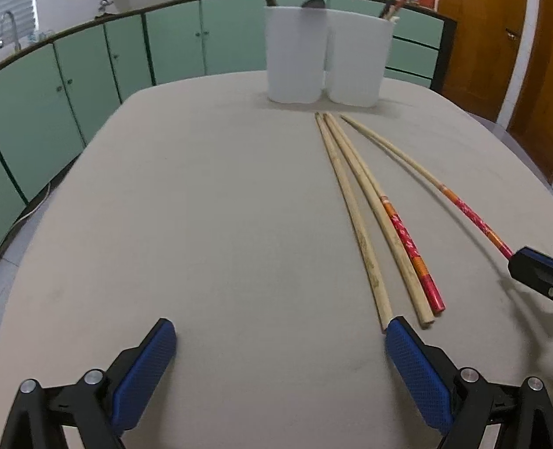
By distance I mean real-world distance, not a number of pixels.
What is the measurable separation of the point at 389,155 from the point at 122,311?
237 millimetres

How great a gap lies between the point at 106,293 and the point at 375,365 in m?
0.14

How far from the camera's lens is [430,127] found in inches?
10.98

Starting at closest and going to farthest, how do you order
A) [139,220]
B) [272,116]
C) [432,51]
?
[139,220] < [272,116] < [432,51]

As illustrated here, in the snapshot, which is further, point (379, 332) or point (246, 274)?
point (246, 274)

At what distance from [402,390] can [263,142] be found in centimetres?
21.3

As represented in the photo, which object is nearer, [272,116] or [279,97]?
[272,116]

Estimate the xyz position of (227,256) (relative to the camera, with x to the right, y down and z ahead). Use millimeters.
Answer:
(-27, 18, 145)

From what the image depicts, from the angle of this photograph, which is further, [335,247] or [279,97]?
[279,97]

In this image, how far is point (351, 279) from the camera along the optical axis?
0.14m

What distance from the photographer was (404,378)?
3.27 inches

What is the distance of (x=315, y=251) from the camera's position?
14.8 cm

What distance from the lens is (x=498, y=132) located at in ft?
5.50

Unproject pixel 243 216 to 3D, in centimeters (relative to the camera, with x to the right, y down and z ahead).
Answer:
(-2.0, -0.5, 16.7)

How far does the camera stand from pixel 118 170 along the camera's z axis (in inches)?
8.24

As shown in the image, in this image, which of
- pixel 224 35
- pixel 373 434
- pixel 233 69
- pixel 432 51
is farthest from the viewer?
pixel 233 69

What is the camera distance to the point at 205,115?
0.908 feet

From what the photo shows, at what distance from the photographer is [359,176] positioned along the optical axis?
191 millimetres

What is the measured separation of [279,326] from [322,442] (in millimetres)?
57

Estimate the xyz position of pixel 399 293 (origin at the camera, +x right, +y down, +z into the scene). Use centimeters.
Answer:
(6.5, 3.6, 12.8)

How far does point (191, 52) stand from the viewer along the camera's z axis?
158.2 cm

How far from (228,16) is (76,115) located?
1.12 m

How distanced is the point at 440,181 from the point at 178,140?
9.58 inches
